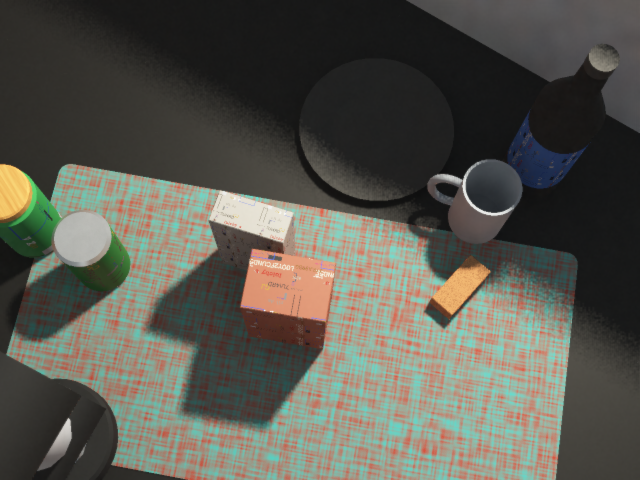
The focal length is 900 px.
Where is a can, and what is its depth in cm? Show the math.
Position in the image: (91, 250)
Endpoints: (71, 271), (112, 230)
Apparent size = √((112 − 71)² + (271 − 230)²) = 58 px
True size ≈ 6.4 cm
Depth = focal length × true size / apparent size = 900 × 6.4 / 58 = 99.3 cm
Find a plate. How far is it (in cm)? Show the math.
Position in the image: (376, 129)
Endpoints: (299, 129), (453, 129)
Apparent size = 453 − 299 = 154 px
True size ≈ 19.8 cm
Depth = focal length × true size / apparent size = 900 × 19.8 / 154 = 115.7 cm
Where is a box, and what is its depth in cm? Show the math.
Position in the image: (287, 298)
Endpoints: (243, 291), (329, 306)
Apparent size = √((329 − 243)² + (306 − 291)²) = 87 px
True size ≈ 9.1 cm
Depth = focal length × true size / apparent size = 900 × 9.1 / 87 = 94.1 cm
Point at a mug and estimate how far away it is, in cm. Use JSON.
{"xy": [486, 193], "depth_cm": 113.5}
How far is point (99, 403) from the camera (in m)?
1.03
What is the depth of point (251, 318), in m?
0.98
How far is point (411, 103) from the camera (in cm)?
118.0
